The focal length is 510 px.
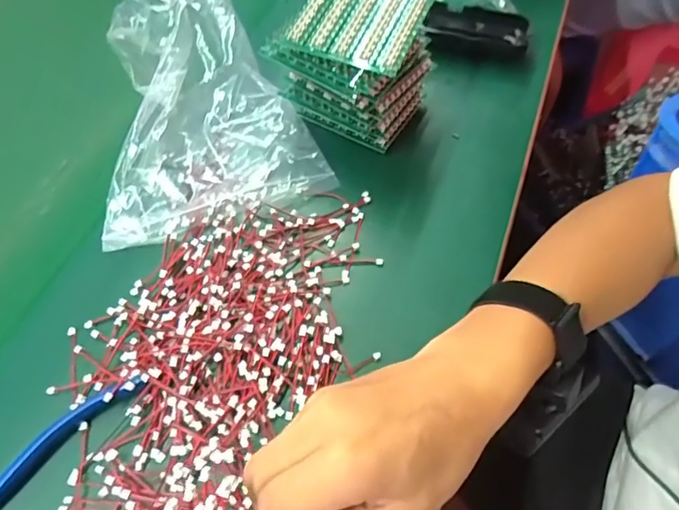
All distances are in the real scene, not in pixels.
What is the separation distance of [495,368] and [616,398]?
1.034 ft

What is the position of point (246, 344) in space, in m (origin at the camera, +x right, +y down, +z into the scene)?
(-0.060, 0.059, 0.349)

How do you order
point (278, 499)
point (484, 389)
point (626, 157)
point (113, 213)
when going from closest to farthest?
point (278, 499) < point (484, 389) < point (113, 213) < point (626, 157)

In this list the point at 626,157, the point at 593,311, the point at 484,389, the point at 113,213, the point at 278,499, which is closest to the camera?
the point at 278,499

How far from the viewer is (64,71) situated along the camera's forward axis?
3.172 feet

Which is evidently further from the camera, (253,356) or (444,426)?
(253,356)

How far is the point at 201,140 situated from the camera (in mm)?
435

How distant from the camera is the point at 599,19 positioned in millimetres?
986

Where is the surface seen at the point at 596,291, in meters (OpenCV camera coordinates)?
(0.167, 0.024, 0.316)

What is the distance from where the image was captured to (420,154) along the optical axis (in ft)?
1.447

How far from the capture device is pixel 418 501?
0.220 m

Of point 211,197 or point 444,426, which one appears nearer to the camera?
point 444,426

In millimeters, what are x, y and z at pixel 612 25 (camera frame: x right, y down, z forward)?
(573, -481, 1012)

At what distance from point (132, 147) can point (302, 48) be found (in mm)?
148

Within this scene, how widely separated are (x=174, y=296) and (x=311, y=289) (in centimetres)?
9.4

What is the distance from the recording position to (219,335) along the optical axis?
1.142 ft

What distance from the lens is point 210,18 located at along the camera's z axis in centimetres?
45.4

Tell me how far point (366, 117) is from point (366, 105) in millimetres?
16

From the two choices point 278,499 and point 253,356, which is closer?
point 278,499

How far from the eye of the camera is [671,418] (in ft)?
1.210

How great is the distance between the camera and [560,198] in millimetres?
841

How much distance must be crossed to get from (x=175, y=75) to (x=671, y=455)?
1.664 ft

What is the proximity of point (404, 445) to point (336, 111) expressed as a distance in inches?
11.28
